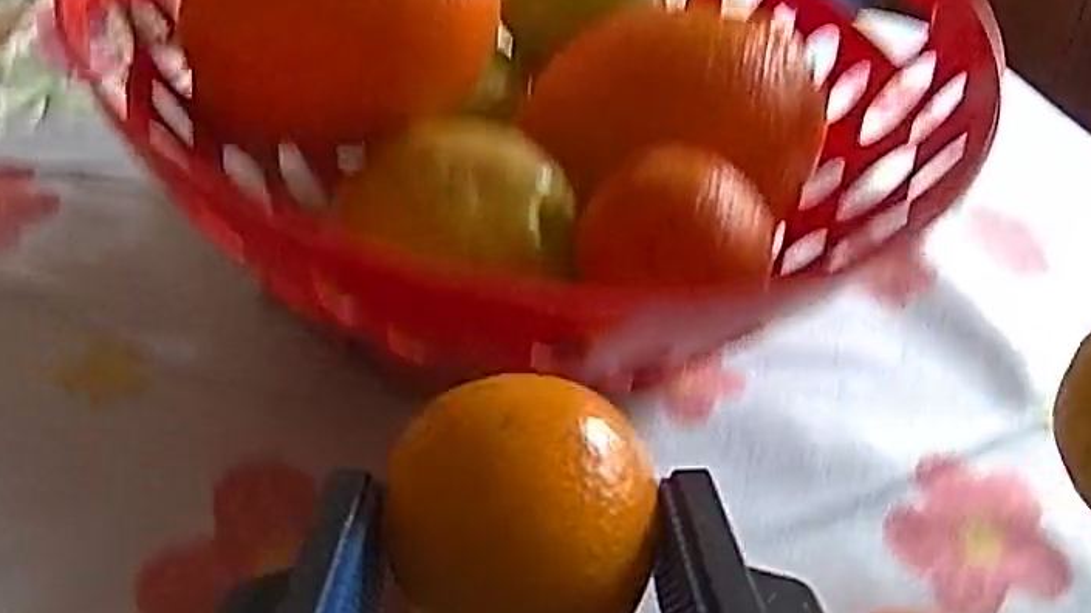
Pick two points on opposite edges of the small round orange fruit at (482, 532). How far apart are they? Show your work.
Actual span ~ 3.2 cm
Edges: (381, 532), (656, 532)
Apparent span = 656 - 381 = 275 px
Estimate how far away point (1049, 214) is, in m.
0.349
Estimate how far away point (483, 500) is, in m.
0.102
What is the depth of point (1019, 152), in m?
0.383
